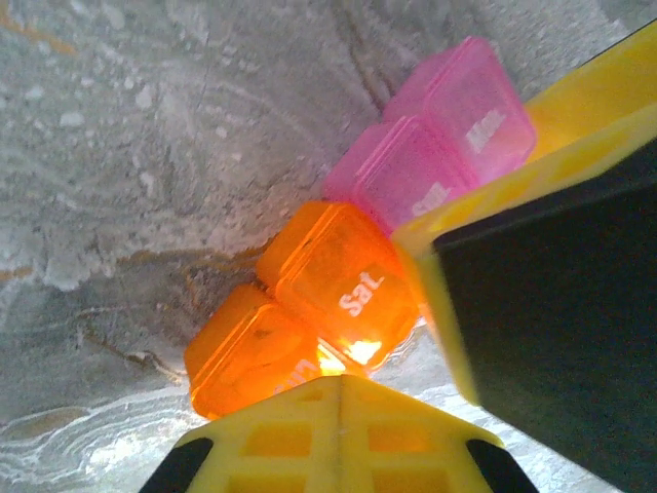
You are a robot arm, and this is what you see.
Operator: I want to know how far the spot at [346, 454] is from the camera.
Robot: The spot at [346, 454] sits about 0.062 metres away.
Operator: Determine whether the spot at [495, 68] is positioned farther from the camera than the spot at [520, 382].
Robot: yes
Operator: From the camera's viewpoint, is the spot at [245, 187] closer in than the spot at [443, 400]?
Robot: yes
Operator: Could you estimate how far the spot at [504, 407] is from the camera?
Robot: Maybe 0.070 metres.
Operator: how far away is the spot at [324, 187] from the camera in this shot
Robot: It's roughly 0.113 metres from the lens.
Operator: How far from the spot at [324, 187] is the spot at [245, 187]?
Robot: Estimated: 0.022 metres.
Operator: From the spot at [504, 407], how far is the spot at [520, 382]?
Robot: Around 0.009 metres, point to point.
